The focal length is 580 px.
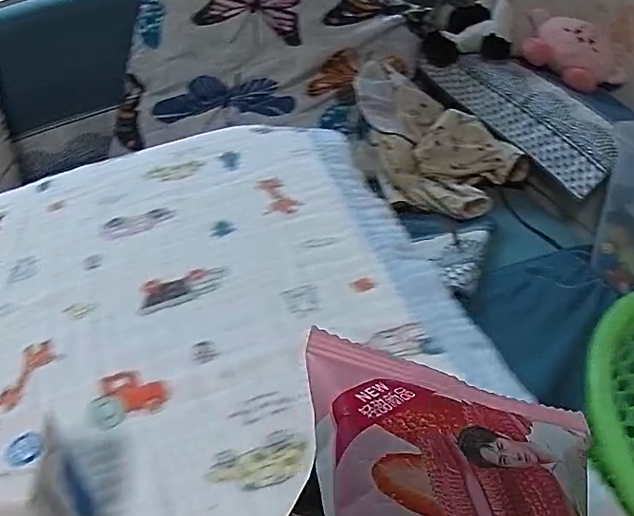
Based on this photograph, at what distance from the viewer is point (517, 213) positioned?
996 mm

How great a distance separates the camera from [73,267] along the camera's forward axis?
0.38 metres

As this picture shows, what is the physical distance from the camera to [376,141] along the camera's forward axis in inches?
41.06

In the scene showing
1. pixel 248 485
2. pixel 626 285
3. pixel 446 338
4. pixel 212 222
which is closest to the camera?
pixel 248 485

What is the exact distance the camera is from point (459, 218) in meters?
0.95

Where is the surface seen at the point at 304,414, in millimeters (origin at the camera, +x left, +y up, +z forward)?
(7, -76, 283)

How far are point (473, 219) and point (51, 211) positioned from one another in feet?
2.29

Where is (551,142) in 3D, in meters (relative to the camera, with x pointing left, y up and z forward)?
(-0.402, 0.220, 0.976)

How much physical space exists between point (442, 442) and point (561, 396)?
635 mm

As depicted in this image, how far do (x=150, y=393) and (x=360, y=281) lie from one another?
14.6 cm

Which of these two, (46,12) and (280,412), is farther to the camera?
(46,12)

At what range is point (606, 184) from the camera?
2.872ft

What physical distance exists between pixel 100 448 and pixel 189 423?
4.8 centimetres

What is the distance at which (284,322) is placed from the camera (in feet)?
1.10

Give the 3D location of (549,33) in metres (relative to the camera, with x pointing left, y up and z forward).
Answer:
(-0.425, 0.471, 1.052)

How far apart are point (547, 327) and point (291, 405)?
0.57m

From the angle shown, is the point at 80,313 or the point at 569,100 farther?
the point at 569,100

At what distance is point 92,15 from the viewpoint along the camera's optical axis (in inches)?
39.88

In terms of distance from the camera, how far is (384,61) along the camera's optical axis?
1.15 metres

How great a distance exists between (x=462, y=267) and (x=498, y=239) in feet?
0.46

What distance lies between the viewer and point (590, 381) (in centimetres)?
27.1

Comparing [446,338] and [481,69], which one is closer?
[446,338]

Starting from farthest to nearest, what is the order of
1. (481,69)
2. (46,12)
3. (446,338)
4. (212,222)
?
1. (481,69)
2. (46,12)
3. (212,222)
4. (446,338)
